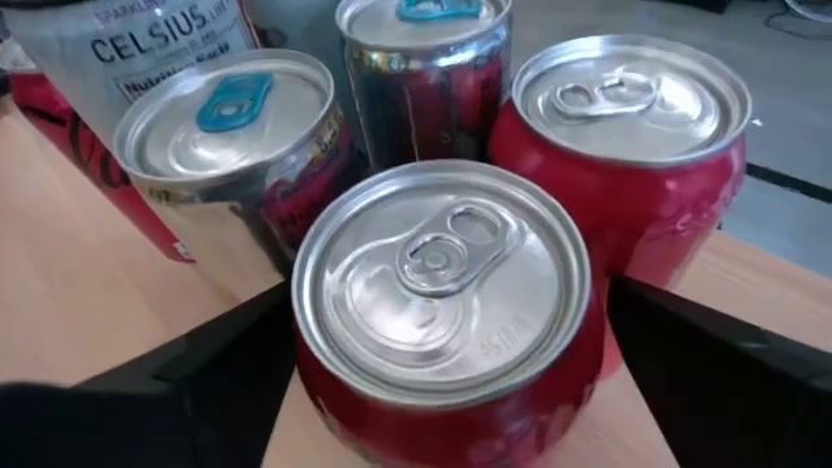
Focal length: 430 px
If this photo were flipped left-to-right, would the red Coca-Cola can at x=622, y=121 appear to the left or right of the silver can at x=235, y=154? -> left
Suppose someone nudged the silver can at x=235, y=154 closer to the gripper. In the camera's view, would it shift left or right? -> right
